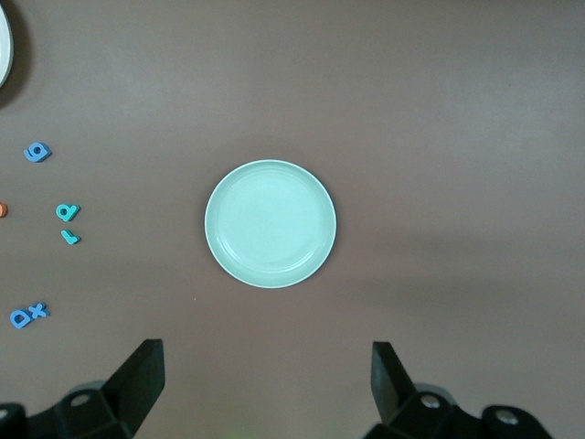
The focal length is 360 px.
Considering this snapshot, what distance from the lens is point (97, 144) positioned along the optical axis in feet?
1.77

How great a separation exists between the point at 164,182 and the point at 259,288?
0.23 meters

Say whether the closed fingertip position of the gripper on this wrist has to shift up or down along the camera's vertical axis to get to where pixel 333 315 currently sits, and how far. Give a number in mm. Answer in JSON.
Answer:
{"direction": "down", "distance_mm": 97}

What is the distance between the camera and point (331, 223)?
21.13 inches

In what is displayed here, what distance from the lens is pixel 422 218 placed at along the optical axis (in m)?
0.56

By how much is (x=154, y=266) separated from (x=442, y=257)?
0.47m

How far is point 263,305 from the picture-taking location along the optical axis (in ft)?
1.93

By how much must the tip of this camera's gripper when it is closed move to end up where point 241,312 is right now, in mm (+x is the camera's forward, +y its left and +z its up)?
(427, 78, -93)

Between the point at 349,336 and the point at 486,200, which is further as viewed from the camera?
the point at 349,336

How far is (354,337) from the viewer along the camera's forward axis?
1.954 ft

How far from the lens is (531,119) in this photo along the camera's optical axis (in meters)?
0.52

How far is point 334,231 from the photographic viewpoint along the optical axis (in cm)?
53.6

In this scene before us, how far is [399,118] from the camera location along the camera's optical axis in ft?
1.73

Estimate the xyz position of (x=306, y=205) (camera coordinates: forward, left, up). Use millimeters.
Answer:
(547, -18, 24)

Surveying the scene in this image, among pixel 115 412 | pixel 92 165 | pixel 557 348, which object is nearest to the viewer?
pixel 115 412

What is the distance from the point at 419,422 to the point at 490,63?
0.56 meters

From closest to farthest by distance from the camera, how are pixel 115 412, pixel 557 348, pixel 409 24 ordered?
pixel 115 412 → pixel 409 24 → pixel 557 348

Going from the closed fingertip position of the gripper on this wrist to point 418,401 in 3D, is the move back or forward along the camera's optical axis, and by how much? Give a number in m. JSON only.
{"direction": "back", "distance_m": 0.059}

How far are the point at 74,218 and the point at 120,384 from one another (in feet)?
1.78

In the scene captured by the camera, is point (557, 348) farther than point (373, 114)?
Yes

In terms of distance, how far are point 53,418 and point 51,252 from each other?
58.0cm

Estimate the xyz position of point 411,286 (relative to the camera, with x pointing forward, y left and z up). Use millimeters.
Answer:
(577, -191, -107)

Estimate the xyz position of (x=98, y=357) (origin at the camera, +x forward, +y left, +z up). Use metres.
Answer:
(0.612, 0.343, -0.238)

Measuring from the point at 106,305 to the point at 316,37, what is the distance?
54.4 centimetres

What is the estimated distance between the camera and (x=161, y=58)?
51.5 centimetres

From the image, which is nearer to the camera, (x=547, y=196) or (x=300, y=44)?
(x=300, y=44)

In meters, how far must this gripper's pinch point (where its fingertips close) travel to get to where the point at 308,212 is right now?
0.39
